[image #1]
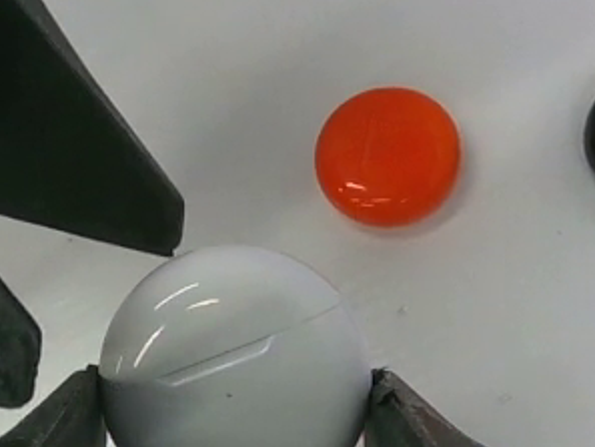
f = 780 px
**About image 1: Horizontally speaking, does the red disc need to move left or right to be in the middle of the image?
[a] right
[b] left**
b

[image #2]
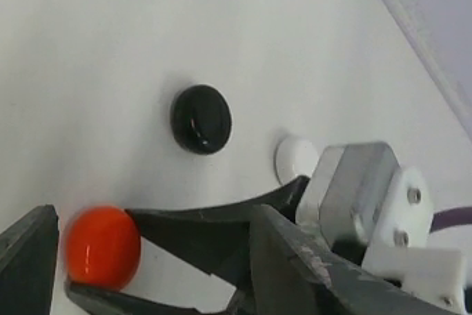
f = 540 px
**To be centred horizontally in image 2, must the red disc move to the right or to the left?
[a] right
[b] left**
a

